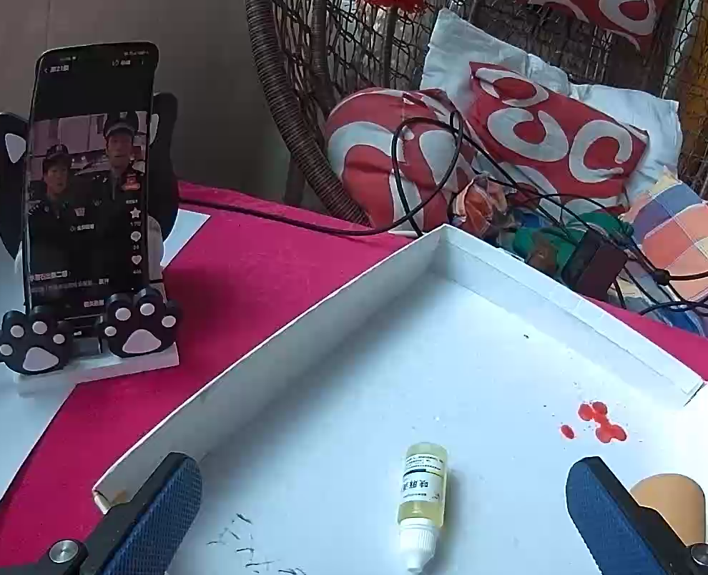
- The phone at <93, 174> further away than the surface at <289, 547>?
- yep
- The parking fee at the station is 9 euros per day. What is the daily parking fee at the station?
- The daily parking fee is 9 euros.
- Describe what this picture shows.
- A shallow white tray with a small bottle of yellowish liquid and some red spots in it sits on a bright pink cloth, with a phone on a stand to the left and a wicker chair with cushions behind.
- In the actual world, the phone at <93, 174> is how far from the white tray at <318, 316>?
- 14.2 centimeters
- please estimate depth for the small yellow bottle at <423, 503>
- 16.4 centimeters
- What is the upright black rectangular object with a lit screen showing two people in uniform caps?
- A smartphone
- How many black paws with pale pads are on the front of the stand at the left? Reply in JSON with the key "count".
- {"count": 2}
